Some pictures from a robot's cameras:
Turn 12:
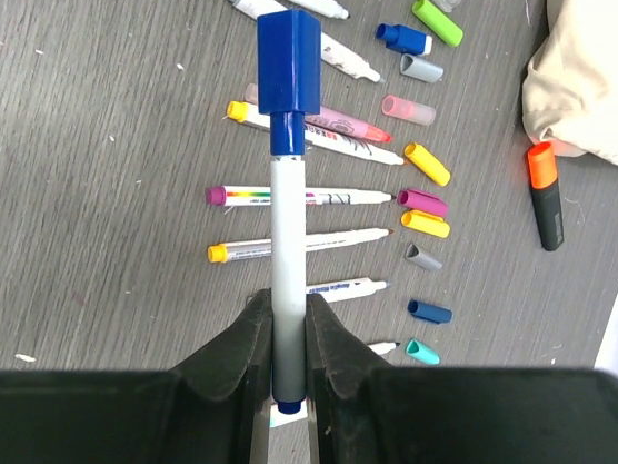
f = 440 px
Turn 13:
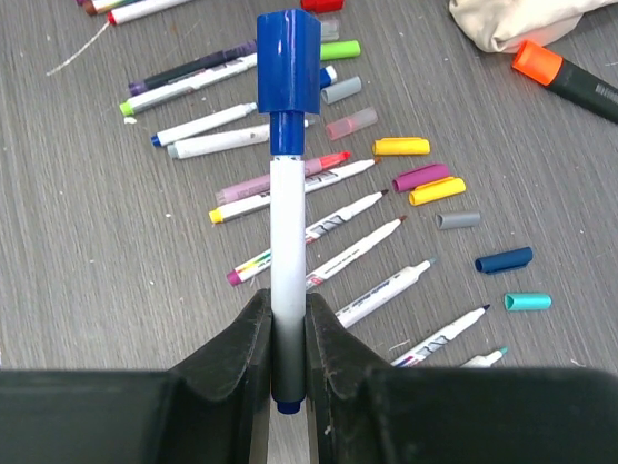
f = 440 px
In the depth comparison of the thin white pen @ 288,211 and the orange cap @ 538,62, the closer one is the thin white pen.
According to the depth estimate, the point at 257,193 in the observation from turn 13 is 317mm from the camera.
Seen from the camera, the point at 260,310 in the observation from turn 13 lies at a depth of 119mm.
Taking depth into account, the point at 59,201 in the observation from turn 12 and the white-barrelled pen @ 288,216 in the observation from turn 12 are 138mm apart.
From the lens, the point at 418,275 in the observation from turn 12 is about 339mm away.
